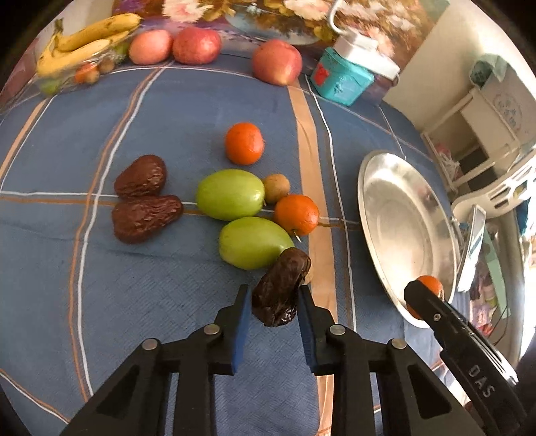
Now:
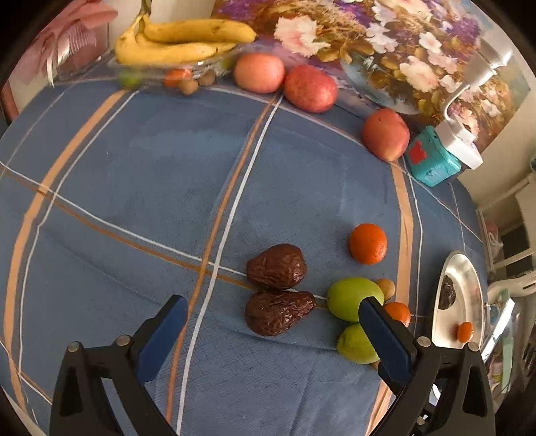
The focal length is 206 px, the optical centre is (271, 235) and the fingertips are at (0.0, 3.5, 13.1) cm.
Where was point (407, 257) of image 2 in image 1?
[313, 160]
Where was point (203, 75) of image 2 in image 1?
[101, 64]
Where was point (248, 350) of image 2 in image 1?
[124, 267]
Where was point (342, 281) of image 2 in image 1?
[207, 177]
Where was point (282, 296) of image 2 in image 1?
[140, 200]
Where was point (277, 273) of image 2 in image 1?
[134, 179]
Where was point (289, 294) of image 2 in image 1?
[149, 198]
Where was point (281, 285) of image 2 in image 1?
[140, 190]
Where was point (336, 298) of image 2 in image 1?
[204, 196]
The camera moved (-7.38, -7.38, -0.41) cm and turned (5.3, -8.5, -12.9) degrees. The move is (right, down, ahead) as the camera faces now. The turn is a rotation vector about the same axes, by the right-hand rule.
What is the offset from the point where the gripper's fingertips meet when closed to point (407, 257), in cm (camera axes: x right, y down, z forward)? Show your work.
In image 1: (313, 160)
Lens distortion: too large to triangulate
Estimated depth ≈ 21.0 cm
Right of the camera ≈ 16.6 cm
Down from the camera ≈ 2.6 cm
From the fingertips = (right, down, depth) - fingertips = (16.6, 2.6, 21.0) - (0.0, 3.5, 13.1) = (16.6, -0.9, 7.9) cm
Between the fingers? no
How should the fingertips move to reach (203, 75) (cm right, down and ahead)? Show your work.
In image 1: (101, 64)
Lens distortion: too large to triangulate
Estimated depth ≈ 20.0 cm
Right of the camera ≈ -8.9 cm
Down from the camera ≈ -21.0 cm
From the fingertips = (right, down, depth) - fingertips = (-8.9, -21.0, 20.0) - (0.0, 3.5, 13.1) = (-8.9, -24.5, 6.9) cm
Between the fingers? no
